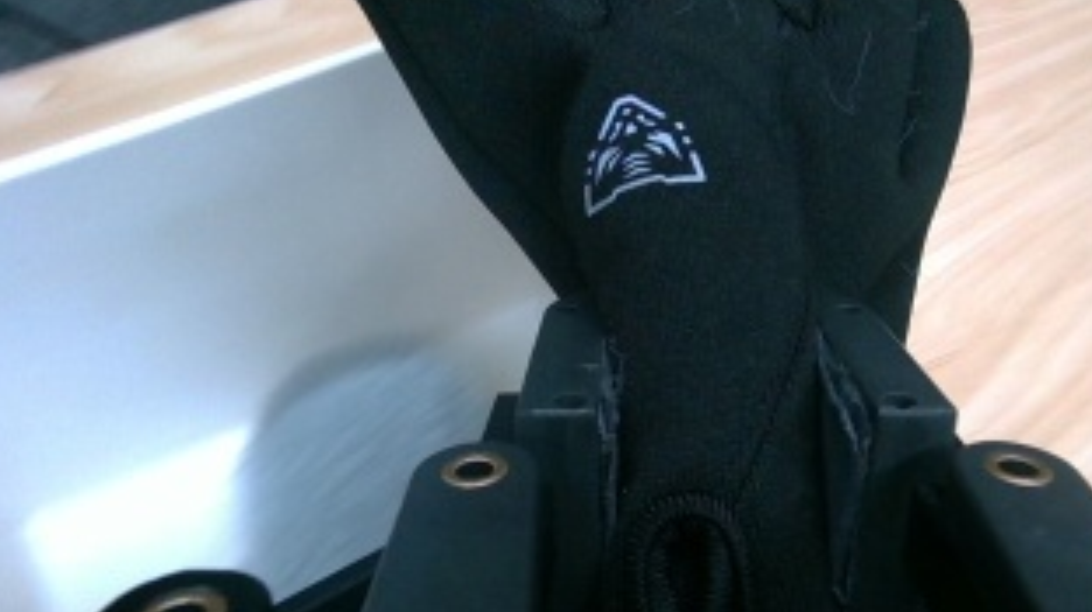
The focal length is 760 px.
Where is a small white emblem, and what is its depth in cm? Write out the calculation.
Location: (645, 155)
Endpoints: (585, 162), (688, 131)
Apparent span = √((688 − 585)² + (162 − 131)²) = 108 px
True span ≈ 1.5 cm
Distance = focal length × true span ÷ apparent span = 760 × 1.5 ÷ 108 = 10.6 cm
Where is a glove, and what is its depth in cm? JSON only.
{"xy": [733, 278], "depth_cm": 9.8}
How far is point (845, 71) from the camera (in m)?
0.124
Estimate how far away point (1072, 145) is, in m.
0.393
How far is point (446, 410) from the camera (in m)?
0.292
